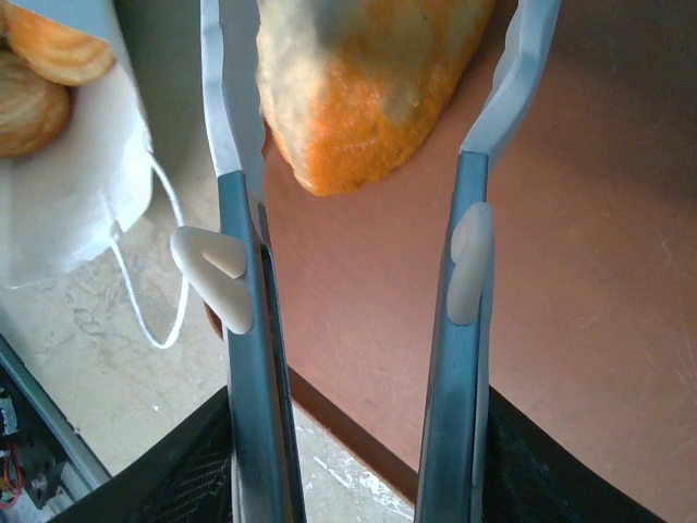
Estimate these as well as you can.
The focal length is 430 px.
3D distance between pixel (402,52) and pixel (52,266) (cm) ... 29
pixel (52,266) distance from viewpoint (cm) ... 31
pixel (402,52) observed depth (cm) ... 16
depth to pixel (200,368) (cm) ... 30
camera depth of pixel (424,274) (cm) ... 21
